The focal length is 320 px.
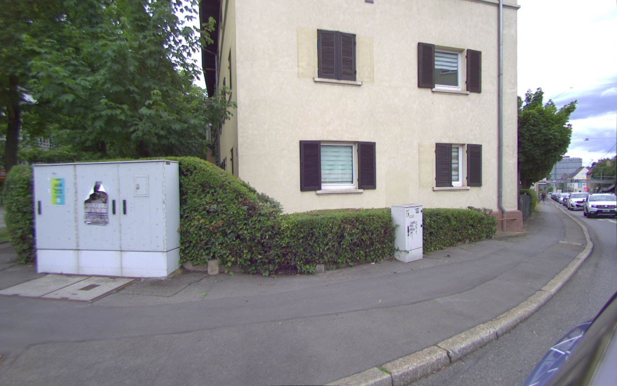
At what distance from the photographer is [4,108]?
10758mm

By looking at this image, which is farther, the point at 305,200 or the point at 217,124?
the point at 305,200

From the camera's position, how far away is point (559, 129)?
43.3 feet

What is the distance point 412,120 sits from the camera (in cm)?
953

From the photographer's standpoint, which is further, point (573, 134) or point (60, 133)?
point (573, 134)

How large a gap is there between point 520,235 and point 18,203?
12.5 metres

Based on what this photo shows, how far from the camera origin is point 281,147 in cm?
837

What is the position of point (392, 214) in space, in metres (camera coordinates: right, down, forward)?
(1.68, 0.45, 6.07)

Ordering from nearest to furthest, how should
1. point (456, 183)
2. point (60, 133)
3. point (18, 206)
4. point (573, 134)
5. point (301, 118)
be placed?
point (18, 206) < point (60, 133) < point (301, 118) < point (456, 183) < point (573, 134)

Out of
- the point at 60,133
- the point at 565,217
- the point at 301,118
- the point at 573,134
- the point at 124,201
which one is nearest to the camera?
the point at 124,201

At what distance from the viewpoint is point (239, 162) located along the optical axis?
794 centimetres

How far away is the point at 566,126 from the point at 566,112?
570 millimetres

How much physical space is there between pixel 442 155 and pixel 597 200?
17477mm

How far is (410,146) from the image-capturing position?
9520 mm

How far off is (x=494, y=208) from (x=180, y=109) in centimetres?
869

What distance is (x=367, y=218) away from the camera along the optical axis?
5.54m

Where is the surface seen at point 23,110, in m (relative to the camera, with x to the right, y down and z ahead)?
(-8.58, -2.33, 9.76)

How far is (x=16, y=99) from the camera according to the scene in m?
9.76

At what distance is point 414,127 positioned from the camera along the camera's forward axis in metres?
9.54

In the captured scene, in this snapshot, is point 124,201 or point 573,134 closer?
point 124,201

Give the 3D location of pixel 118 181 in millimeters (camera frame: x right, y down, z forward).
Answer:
(-2827, -109, 4846)

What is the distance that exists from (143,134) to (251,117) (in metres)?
3.11

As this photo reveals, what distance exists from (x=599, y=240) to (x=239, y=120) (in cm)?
1169
